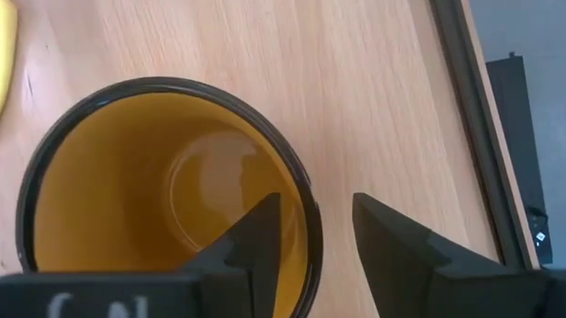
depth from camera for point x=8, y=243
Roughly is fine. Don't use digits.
thirty-eight centimetres

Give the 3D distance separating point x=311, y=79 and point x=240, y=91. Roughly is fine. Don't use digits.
five centimetres

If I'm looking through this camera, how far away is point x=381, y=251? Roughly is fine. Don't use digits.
nine centimetres

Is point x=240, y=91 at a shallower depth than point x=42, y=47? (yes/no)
yes

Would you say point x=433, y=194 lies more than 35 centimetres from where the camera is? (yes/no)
no

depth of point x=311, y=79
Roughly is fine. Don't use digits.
eighteen centimetres

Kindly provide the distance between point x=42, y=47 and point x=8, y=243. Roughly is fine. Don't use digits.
twenty-five centimetres

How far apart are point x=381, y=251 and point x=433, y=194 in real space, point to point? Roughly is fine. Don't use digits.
ten centimetres

